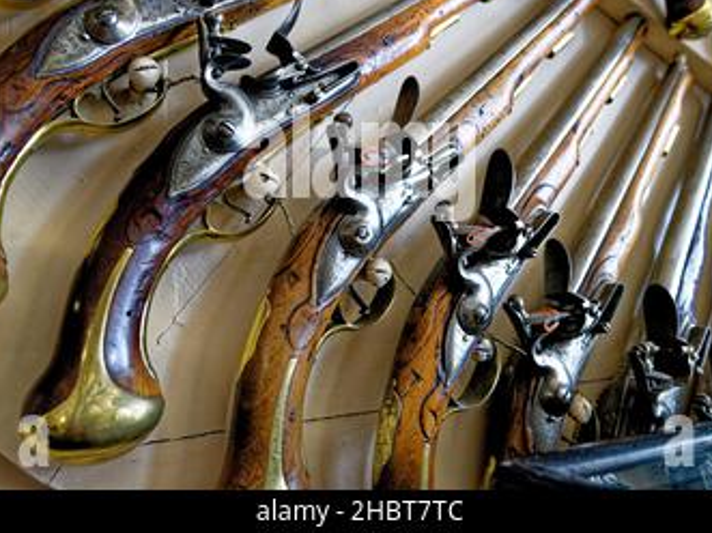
(1) Depth to the gun barrel at pixel 695,211, please.
Solution: 1368 millimetres
(2) I wonder if point 635,145 is further away from the camera than point 392,173. Reply YES or NO.
Solution: YES
(3) The pistol grip at pixel 102,362 — depth?
Solution: 900 millimetres
